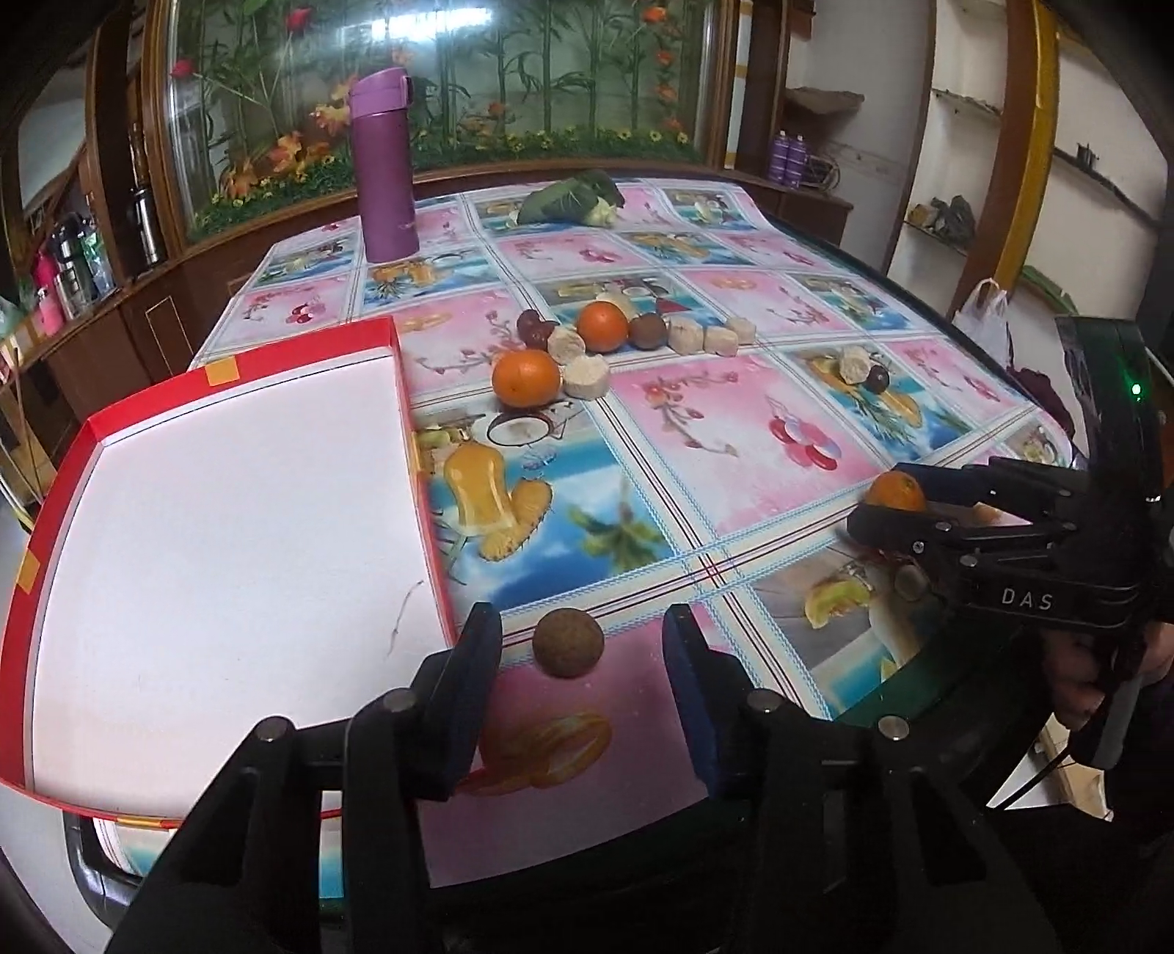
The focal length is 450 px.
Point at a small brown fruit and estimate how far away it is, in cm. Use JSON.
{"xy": [567, 644], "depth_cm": 13.7}
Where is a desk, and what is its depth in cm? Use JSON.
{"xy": [661, 441], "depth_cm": 22.7}
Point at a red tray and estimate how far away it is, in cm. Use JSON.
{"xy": [221, 514], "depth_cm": 17.0}
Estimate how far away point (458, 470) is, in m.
0.21
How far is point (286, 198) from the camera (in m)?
0.89
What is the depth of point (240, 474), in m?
0.19
